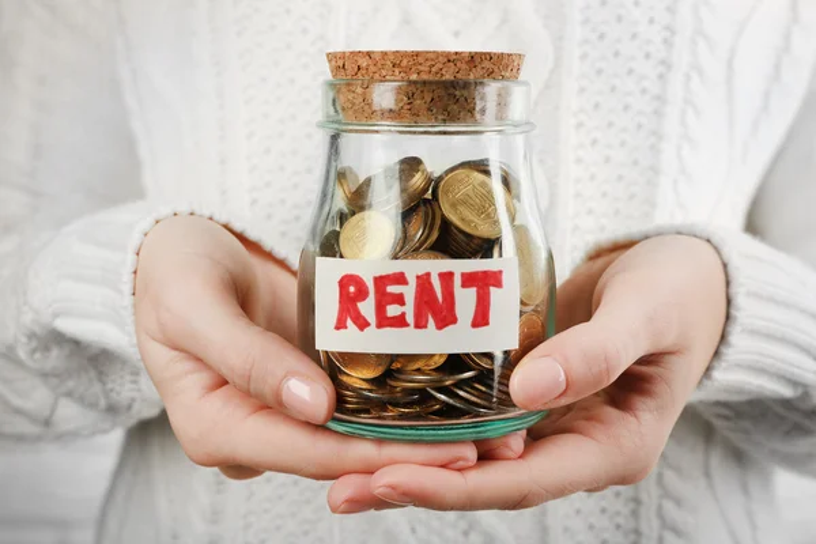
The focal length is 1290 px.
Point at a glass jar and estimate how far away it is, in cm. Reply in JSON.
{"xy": [426, 257], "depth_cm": 36.7}
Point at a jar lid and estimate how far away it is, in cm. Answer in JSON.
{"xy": [425, 89], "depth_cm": 37.0}
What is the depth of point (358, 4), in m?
0.52
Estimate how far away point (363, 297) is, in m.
0.37
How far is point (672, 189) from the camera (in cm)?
53.0
